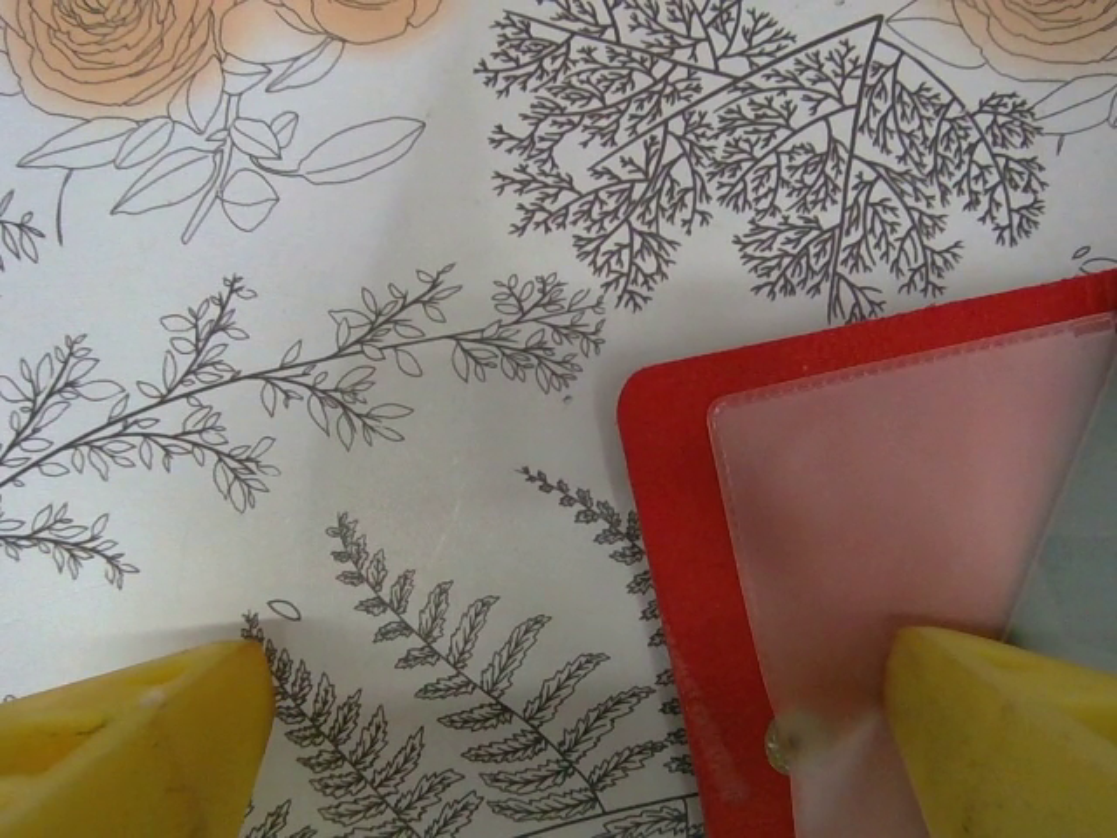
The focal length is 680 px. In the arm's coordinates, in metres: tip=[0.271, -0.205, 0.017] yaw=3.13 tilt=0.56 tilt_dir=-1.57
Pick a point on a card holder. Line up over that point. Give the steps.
Card holder: at (671, 576)
Spot straight below the gripper: (577, 662)
Error right in the image ~ 0.013 m
Error up in the image ~ 0.012 m
Image right, in the arm's axes = (cos(yaw), sin(yaw)) = (cos(3.13), sin(3.13)) = (-1.000, 0.012)
Image up, in the arm's axes = (-sin(yaw), cos(yaw)) = (-0.012, -1.000)
Move = error right * image right + error up * image up = 0.013 * (-1.000, 0.012) + 0.012 * (-0.012, -1.000) = (-0.013, -0.012) m
Goal = tip + move = (0.271, -0.205) + (-0.013, -0.012) = (0.258, -0.217) m
Distance to move = sqrt((-0.013)**2 + (-0.012)**2) = 0.018 m
Lined up already (within 0.02 m)? 0.018 < 0.02, so yes
